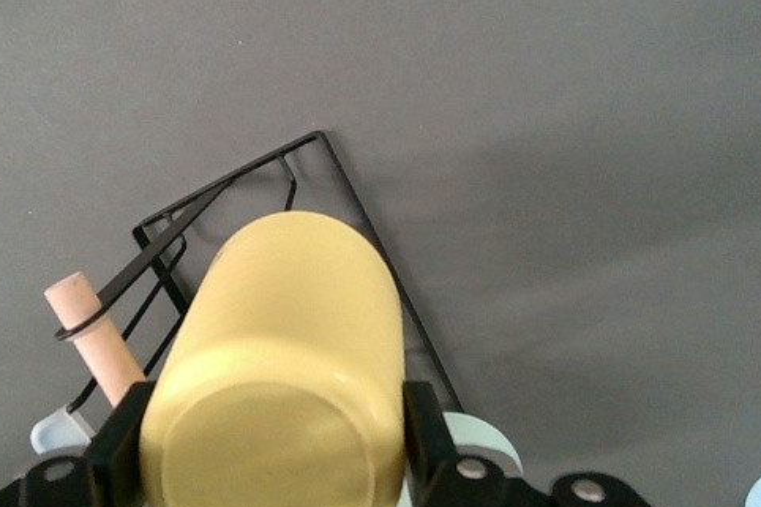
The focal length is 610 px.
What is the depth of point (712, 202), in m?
0.328
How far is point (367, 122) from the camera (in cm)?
34.3
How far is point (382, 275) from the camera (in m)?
0.194
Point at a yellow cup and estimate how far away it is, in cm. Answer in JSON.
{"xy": [270, 436], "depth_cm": 12.4}
